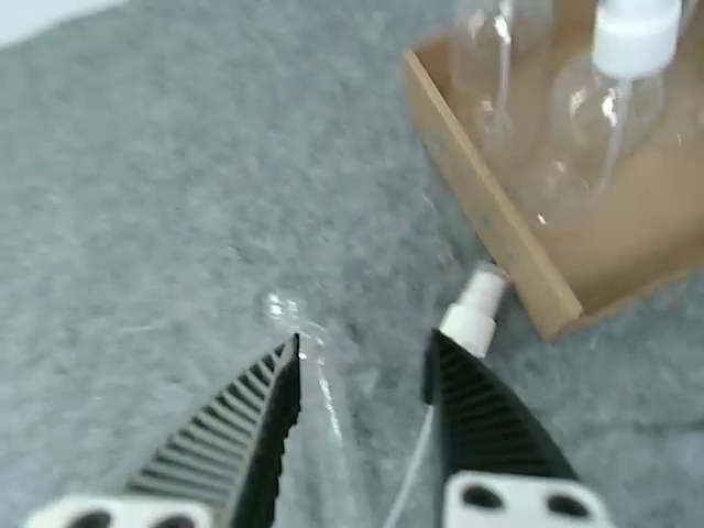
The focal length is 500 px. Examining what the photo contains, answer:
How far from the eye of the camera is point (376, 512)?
22.2cm

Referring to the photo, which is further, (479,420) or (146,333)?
(146,333)

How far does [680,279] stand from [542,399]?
85 millimetres

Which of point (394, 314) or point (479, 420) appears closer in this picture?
point (479, 420)

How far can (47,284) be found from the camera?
28.3 cm

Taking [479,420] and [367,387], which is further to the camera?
[367,387]

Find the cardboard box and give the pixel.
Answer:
(486, 218)

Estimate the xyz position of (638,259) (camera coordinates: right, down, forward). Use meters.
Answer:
(0.138, -0.004, 0.239)

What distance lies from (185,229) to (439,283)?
0.471ft

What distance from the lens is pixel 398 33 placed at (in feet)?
0.981

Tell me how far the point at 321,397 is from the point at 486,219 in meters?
0.118

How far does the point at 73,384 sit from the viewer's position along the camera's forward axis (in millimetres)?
263

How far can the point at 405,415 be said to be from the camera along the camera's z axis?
0.762 ft

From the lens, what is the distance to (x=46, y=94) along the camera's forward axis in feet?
1.086

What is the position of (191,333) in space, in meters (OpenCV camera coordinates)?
(-0.083, 0.034, 0.259)

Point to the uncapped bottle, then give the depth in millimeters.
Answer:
(321,410), 238 millimeters

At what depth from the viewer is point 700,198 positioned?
24.4 cm

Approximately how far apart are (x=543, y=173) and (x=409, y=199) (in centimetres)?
7.1

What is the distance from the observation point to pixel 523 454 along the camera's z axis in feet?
0.277
